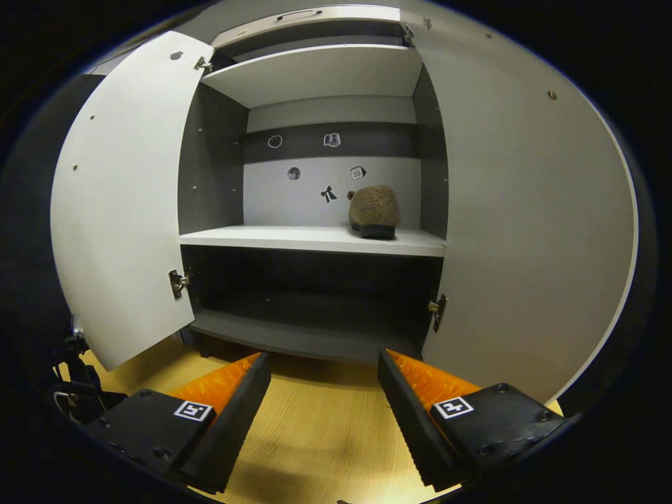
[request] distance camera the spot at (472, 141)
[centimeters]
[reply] Roughly 17.7 cm
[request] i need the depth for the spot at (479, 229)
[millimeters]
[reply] Roughly 189 mm
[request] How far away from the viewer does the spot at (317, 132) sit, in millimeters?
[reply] Roughly 528 mm
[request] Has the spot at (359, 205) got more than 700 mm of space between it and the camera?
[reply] No
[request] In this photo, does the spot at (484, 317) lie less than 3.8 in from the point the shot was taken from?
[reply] No
